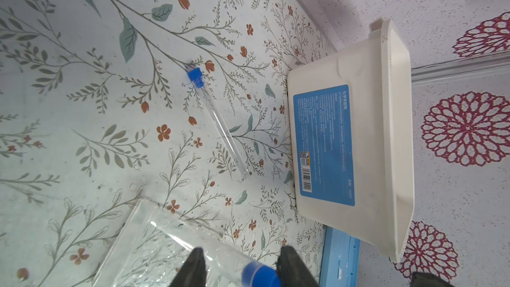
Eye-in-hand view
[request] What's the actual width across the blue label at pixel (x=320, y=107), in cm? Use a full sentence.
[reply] To grasp the blue label at pixel (x=320, y=107), the gripper must open about 9.6cm.
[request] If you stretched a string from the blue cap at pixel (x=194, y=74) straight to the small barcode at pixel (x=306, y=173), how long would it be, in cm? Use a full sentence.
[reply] Measured point to point, the blue cap at pixel (x=194, y=74) and the small barcode at pixel (x=306, y=173) are 26.3cm apart.
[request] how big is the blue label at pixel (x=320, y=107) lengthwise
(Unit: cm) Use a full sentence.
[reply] Judging from the image, the blue label at pixel (x=320, y=107) is about 18.2cm long.
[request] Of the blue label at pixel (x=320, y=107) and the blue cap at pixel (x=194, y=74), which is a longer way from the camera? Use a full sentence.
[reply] For the blue label at pixel (x=320, y=107) versus the blue cap at pixel (x=194, y=74), the deeper object is the blue label.
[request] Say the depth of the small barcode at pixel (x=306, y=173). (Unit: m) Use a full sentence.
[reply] The small barcode at pixel (x=306, y=173) is at a depth of 0.389m.
